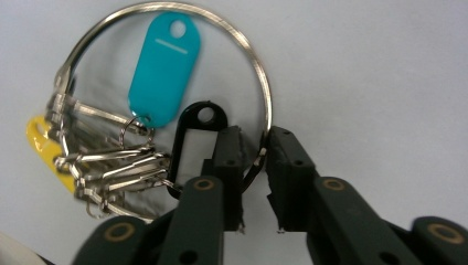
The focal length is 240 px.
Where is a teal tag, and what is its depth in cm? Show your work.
Location: (162, 69)
Endpoints: (138, 61), (189, 78)
Span in pixels = √((189 - 138)² + (78 - 61)²) = 54 px
Actual span ≈ 2.1 cm
Depth = focal length · actual span / span in pixels = 240 · 2.1 / 54 = 9.3 cm
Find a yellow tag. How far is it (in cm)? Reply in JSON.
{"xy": [46, 151], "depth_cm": 10.9}
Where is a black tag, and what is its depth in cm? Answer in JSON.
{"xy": [190, 144], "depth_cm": 10.7}
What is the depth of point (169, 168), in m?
0.102
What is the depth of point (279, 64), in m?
0.099
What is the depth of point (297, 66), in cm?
9.9
